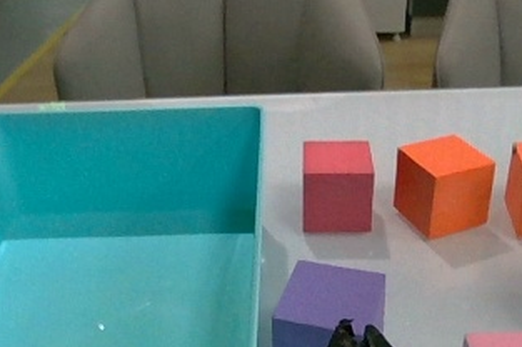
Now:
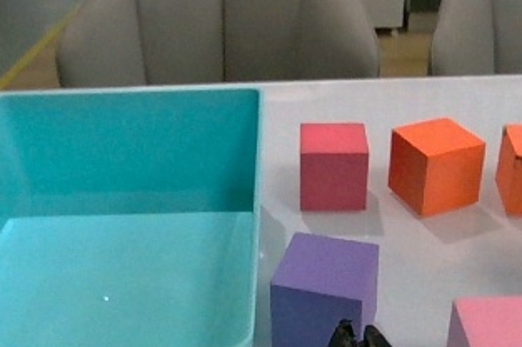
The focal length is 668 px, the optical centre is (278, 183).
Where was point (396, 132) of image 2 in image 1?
[401, 151]
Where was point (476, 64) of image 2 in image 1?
[482, 76]
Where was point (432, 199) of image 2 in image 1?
[440, 221]
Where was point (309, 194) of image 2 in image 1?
[312, 215]
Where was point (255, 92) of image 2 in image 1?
[257, 109]
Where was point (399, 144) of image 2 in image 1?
[405, 163]
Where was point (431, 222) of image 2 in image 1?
[438, 244]
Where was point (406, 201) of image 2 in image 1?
[412, 222]
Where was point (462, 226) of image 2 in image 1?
[471, 248]
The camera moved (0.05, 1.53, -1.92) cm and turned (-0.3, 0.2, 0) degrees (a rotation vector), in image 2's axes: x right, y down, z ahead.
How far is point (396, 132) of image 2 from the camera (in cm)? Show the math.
Same point in image 1: (401, 151)
Lens distortion: small
Corrected for the turn = (401, 151) rotated by (0.3, -0.2, 0) degrees = (399, 148)
Parallax in y = 148 - 132 = 16 px
Pixels from centre = 148 - 183 = -35 px
Depth = (focal length * move down - pixels from centre * move ahead) / parallax = (668 * 1.53 - (-35) * (-1.92)) / 16 = (1022.04 - 67.2) / 16 = 954.84 / 16 = 59.7 cm
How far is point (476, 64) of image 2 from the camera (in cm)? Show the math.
Same point in image 1: (482, 76)
Lens distortion: small
Corrected for the turn = (482, 76) rotated by (0.3, -0.2, 0) degrees = (480, 73)
Parallax in y = 73 - 64 = 9 px, too small to triangulate
Depth by eye: about 100.0 cm
